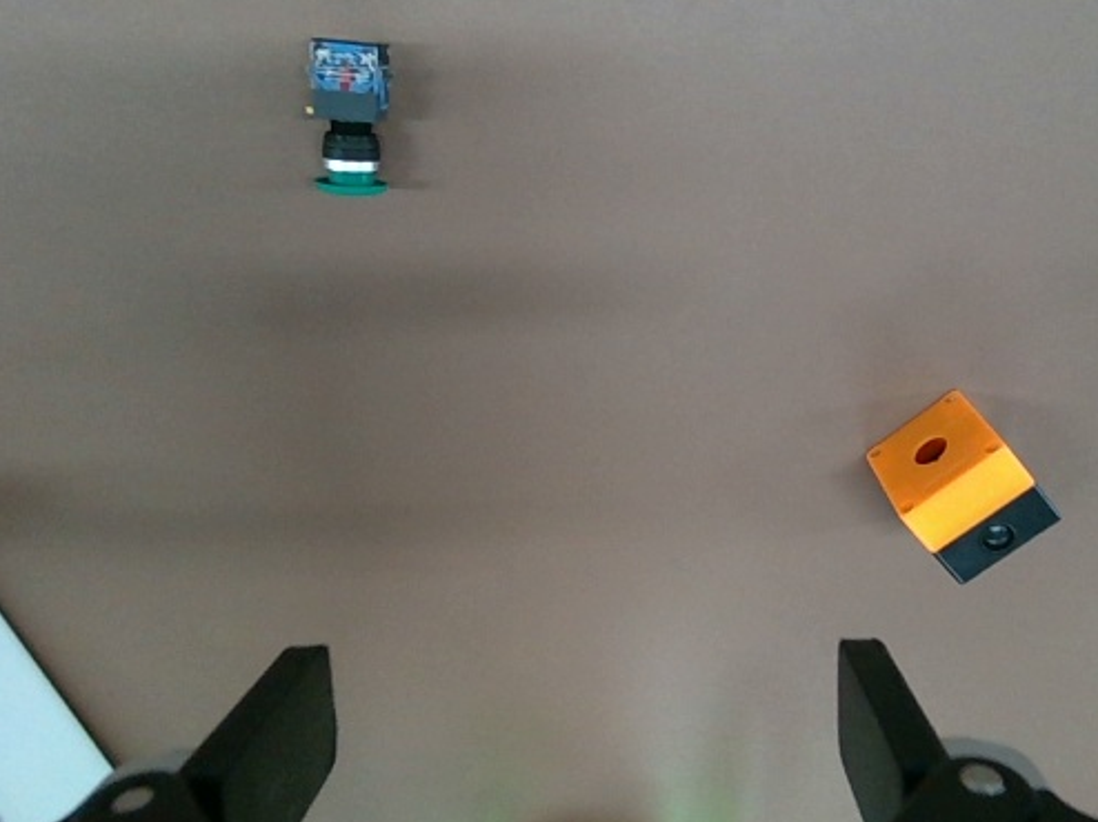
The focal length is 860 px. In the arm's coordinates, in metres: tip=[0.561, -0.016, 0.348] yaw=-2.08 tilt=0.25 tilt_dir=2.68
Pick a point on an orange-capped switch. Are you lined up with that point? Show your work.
Orange-capped switch: at (961, 489)
Spot straight below the gripper: (609, 224)
Offset right in the image ≈ 0.195 m
Offset up in the image ≈ -0.138 m
Image right, in the arm's axes = (cos(yaw), sin(yaw)) = (cos(-2.08), sin(-2.08)) = (-0.487, -0.873)
Image up, in the arm's axes = (-sin(yaw), cos(yaw)) = (0.873, -0.487)
Move = offset right · image right + offset up · image up = 0.195 · (-0.487, -0.873) + (-0.138) · (0.873, -0.487) = (-0.215, -0.103) m
Target = tip + move = (0.561, -0.016) + (-0.215, -0.103) = (0.346, -0.119) m
Distance to move = √((-0.215)² + (-0.103)²) = 0.238 m
Lined up (within 0.02 m)? 0.238 ≥ 0.02, so no
